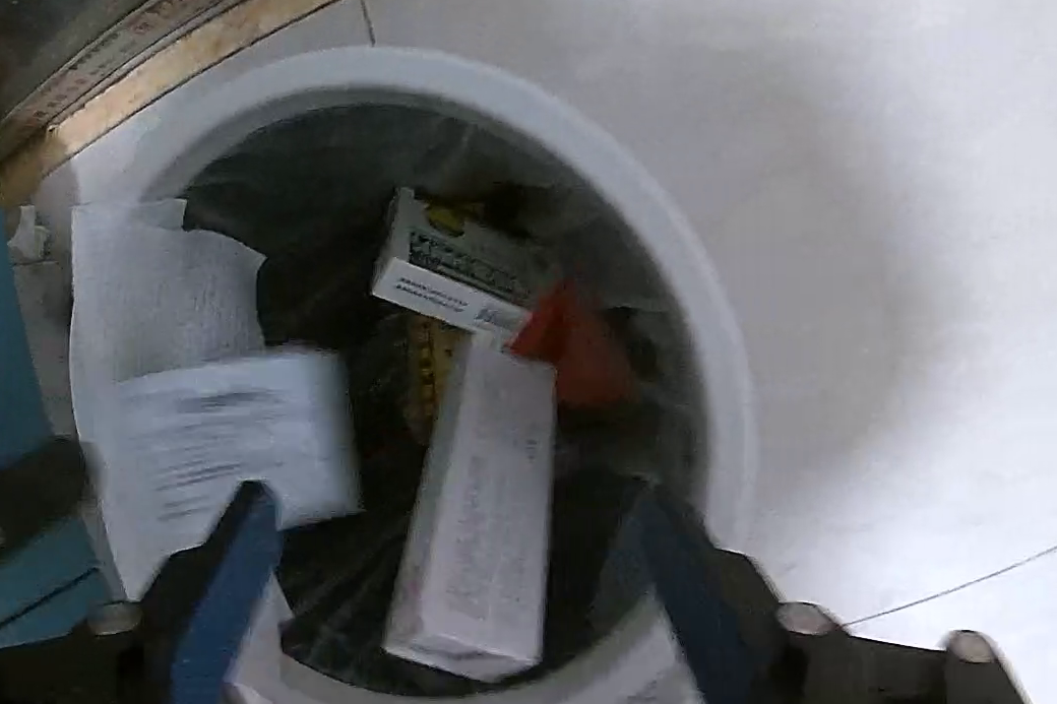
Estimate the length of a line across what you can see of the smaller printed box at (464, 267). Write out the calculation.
Actual size ~ 5.2 cm
Edges: (443, 322), (482, 224)
Size in pixels = sqrt((482 - 443)**2 + (322 - 224)**2) = 105 px
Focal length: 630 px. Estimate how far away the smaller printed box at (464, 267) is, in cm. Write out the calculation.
Depth = focal length * actual size / size in pixels = 630 * 5.2 / 105 = 31.2 cm
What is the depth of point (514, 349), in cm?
29.2
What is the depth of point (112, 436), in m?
0.193
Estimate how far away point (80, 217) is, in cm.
17.8
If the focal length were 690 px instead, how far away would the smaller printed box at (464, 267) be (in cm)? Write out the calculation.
Depth = focal length * actual size / size in pixels = 690 * 5.2 / 105 = 34.2 cm
